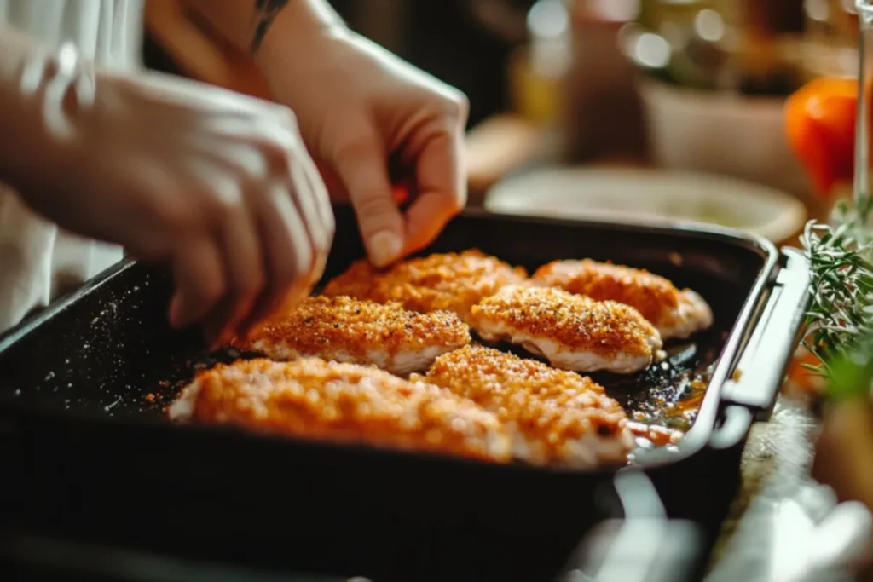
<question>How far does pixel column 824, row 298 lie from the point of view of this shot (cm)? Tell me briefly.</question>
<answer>About 65.1 cm from the camera.</answer>
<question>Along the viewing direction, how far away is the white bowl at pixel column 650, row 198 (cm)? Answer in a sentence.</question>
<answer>That's 101.9 cm.</answer>
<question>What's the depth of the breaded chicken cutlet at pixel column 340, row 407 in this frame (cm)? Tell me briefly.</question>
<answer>Approximately 60.1 cm.</answer>
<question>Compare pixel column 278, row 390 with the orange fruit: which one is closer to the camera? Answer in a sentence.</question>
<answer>The closer one is pixel column 278, row 390.</answer>
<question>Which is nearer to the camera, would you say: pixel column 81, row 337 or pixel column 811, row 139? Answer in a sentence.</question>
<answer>That would be pixel column 81, row 337.</answer>
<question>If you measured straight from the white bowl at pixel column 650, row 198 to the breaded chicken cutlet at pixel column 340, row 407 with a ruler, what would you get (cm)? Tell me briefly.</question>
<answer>Approximately 47.1 cm.</answer>
